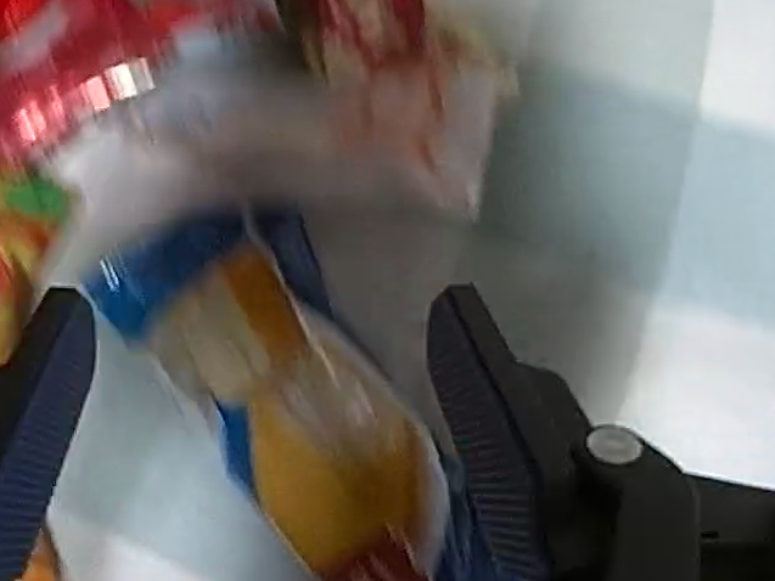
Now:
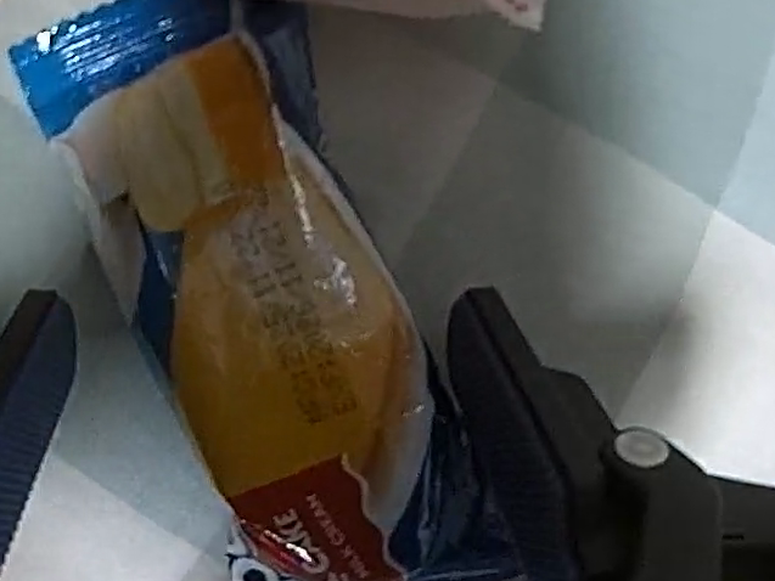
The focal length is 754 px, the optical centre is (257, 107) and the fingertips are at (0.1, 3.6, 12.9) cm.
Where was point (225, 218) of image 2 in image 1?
[272, 381]
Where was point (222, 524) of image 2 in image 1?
out of view
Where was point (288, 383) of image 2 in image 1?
[342, 495]
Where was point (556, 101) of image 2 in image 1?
[510, 233]
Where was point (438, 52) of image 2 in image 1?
[412, 220]
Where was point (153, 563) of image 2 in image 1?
out of view
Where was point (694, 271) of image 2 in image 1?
[643, 348]
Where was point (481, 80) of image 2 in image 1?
[450, 233]
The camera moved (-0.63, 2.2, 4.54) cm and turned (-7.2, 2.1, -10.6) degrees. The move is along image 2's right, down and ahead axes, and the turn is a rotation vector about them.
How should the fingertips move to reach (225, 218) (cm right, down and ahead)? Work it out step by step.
Same point in image 1: (272, 381)
Lens distortion: too large to triangulate
Depth by eye ≈ 11.9 cm
Right of the camera = (x − centre x) × depth ÷ focal length = (225 − 257) × 11.9 ÷ 754 = -0.5 cm
Down from the camera = (y − centre y) × depth ÷ focal length = (218 − 107) × 11.9 ÷ 754 = 1.8 cm
From the fingertips = (right, down, depth) − fingertips = (-0.5, 1.8, 11.9) − (0.1, 3.6, 12.9) = (-0.6, -1.8, -1.0) cm
Between the fingers? no
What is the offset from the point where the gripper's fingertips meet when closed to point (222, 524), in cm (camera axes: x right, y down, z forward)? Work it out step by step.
Same point in image 1: out of view, so can't triangulate
Depth by eye ≈ 12.0 cm
Right of the camera ≈ -0.6 cm
Down from the camera ≈ 7.5 cm
From the fingertips = (right, down, depth) − fingertips = (-0.6, 7.5, 12.0) − (0.1, 3.6, 12.9) = (-0.7, 3.9, -0.9) cm
Between the fingers? no
